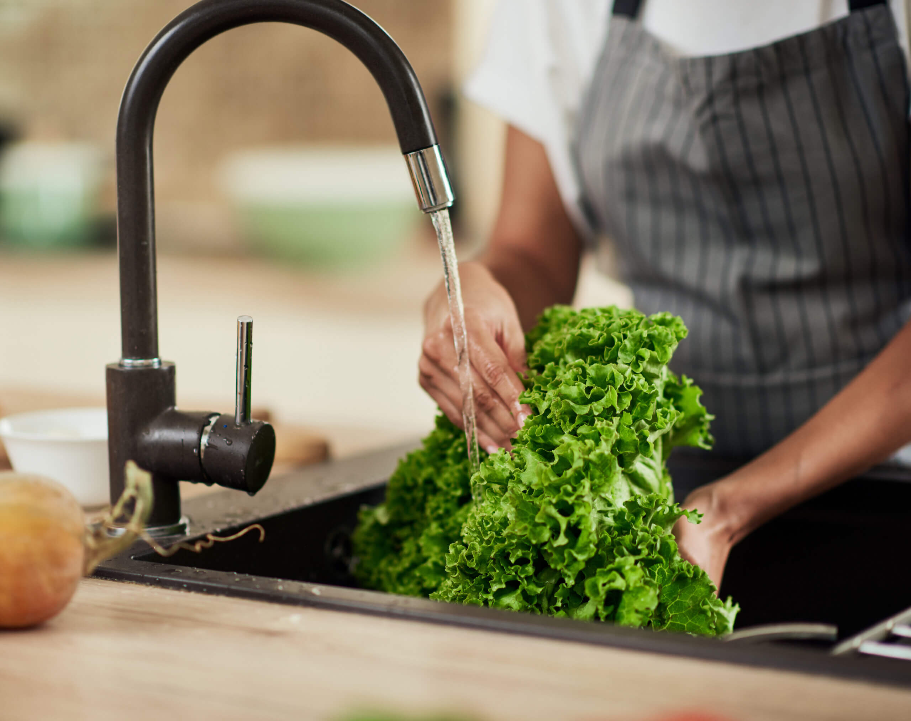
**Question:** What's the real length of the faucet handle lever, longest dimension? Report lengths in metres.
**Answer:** That's around 0.070 m.

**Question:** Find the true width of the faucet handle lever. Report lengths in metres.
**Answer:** I'd put it at 0.010 m.

